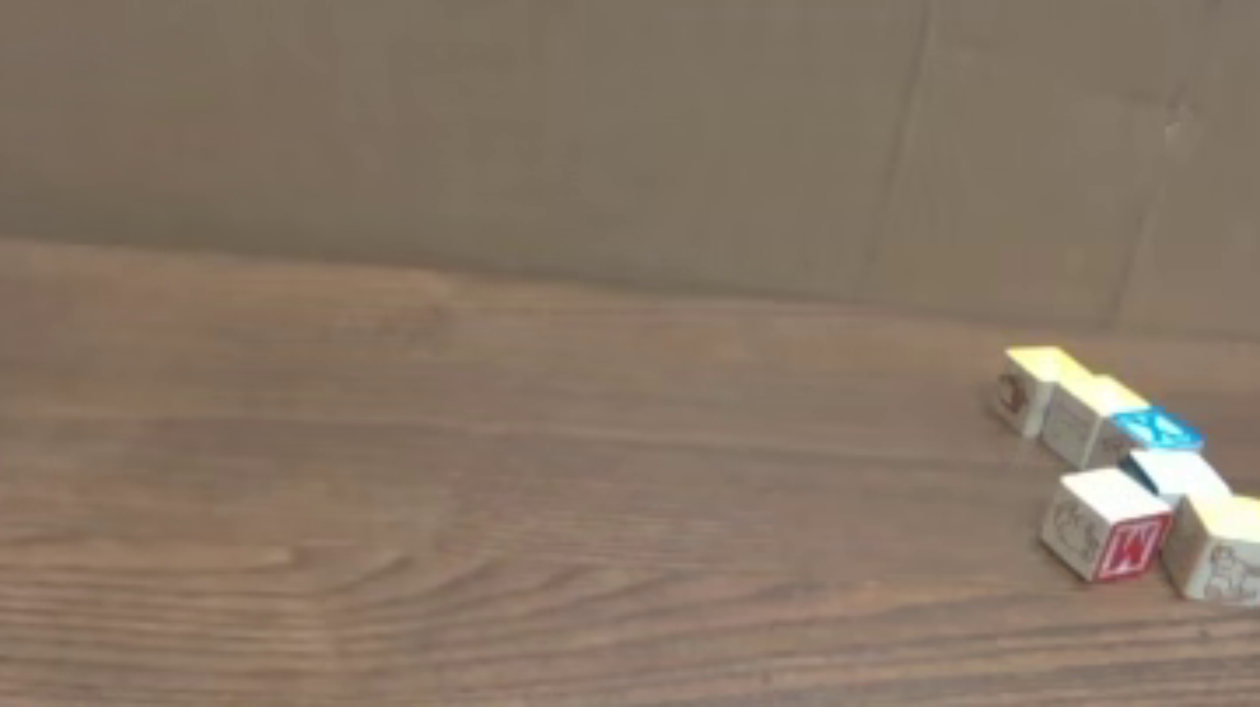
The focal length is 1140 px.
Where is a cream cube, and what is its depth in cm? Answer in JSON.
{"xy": [1226, 547], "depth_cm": 41.3}
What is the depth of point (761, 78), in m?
0.575
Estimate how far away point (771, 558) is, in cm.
41.8
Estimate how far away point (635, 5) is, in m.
0.556
